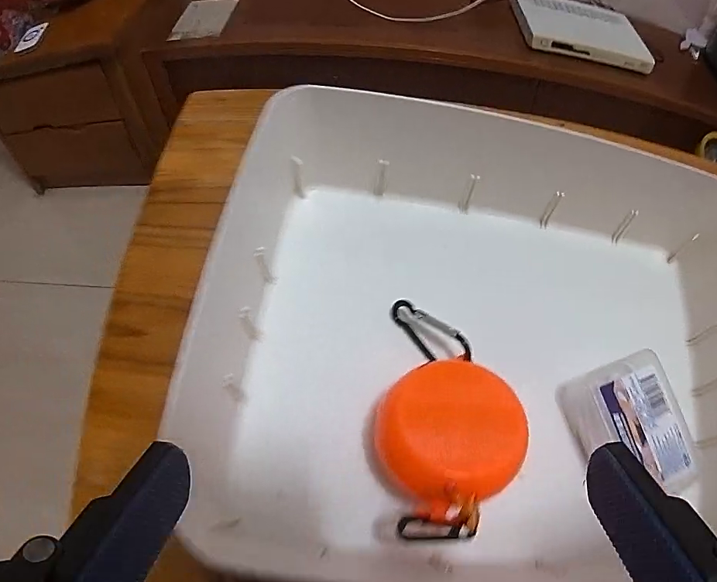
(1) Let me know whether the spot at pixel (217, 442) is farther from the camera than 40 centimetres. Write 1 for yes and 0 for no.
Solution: 0
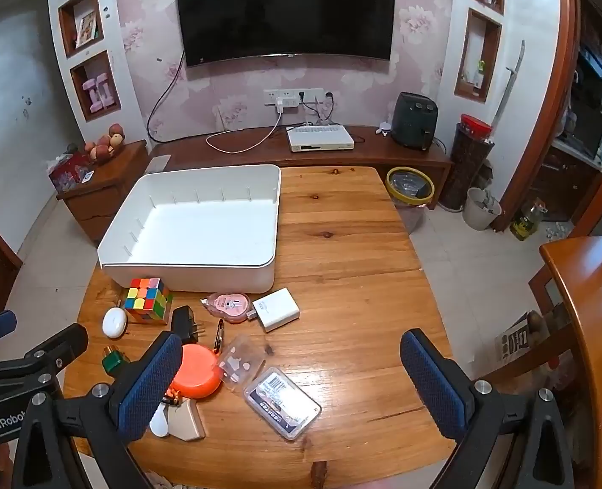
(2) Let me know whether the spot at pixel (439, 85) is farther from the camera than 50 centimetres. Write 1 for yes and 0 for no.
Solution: 1
